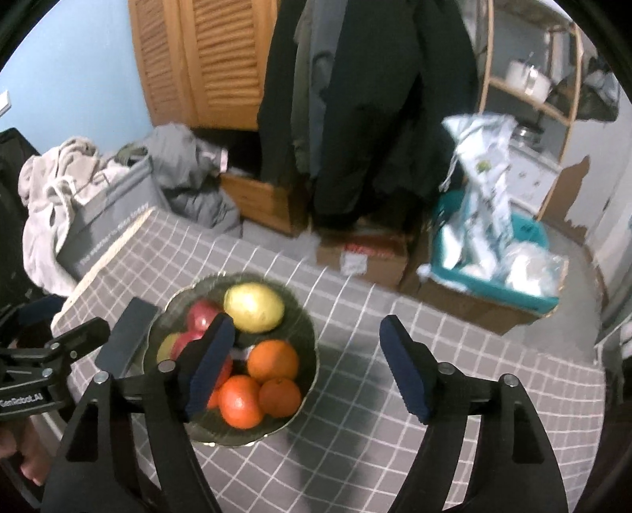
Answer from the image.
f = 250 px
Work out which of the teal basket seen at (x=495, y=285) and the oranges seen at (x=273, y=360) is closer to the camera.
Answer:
The oranges.
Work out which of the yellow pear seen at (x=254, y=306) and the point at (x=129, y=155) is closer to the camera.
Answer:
The yellow pear seen at (x=254, y=306).
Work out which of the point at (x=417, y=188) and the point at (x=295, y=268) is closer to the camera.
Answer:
The point at (x=295, y=268).
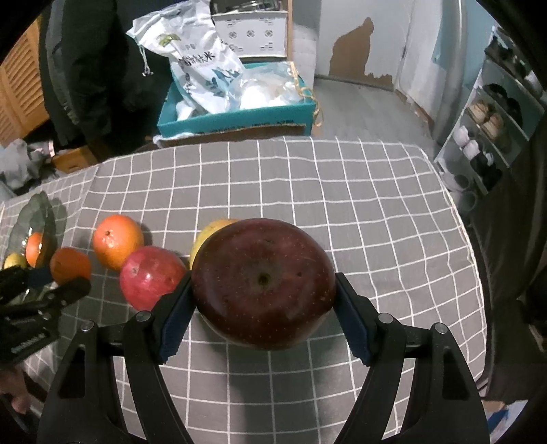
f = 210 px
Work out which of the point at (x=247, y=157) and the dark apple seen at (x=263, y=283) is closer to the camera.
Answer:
The dark apple seen at (x=263, y=283).
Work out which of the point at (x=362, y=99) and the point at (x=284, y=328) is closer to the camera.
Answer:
The point at (x=284, y=328).
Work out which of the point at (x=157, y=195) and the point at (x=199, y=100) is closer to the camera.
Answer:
The point at (x=157, y=195).
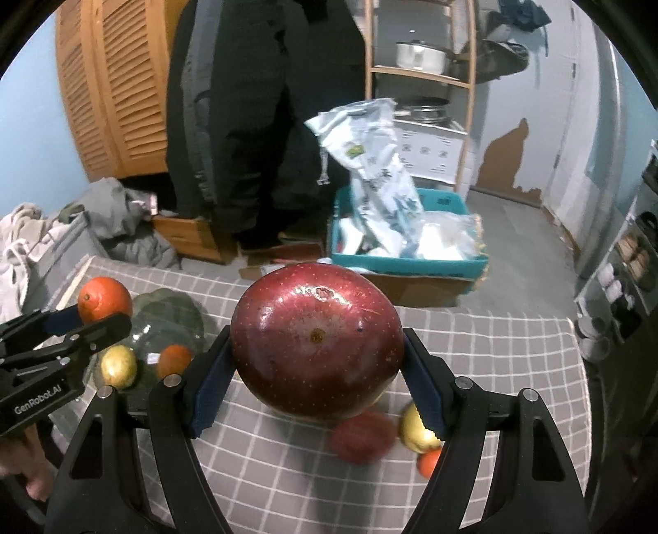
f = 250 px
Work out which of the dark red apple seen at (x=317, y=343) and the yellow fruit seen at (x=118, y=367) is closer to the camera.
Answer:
The dark red apple.
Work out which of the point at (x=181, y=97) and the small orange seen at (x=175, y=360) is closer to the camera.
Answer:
The small orange seen at (x=175, y=360).
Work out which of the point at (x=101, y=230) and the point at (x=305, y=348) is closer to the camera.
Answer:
The point at (x=305, y=348).
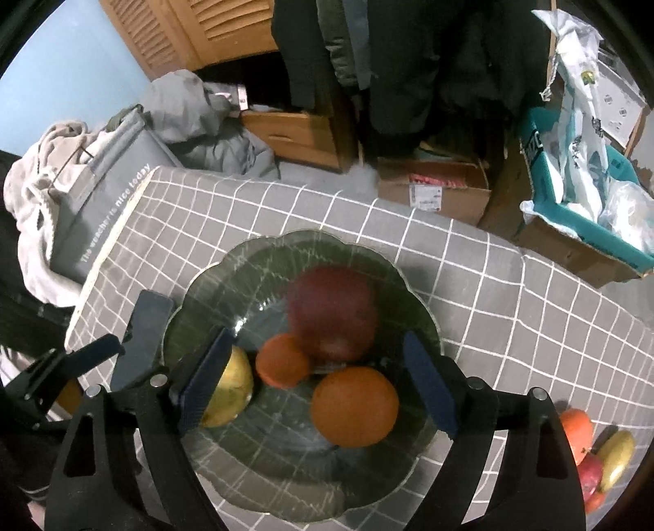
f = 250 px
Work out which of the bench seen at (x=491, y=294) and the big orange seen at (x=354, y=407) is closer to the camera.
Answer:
The big orange.
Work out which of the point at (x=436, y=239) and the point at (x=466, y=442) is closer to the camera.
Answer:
The point at (x=466, y=442).
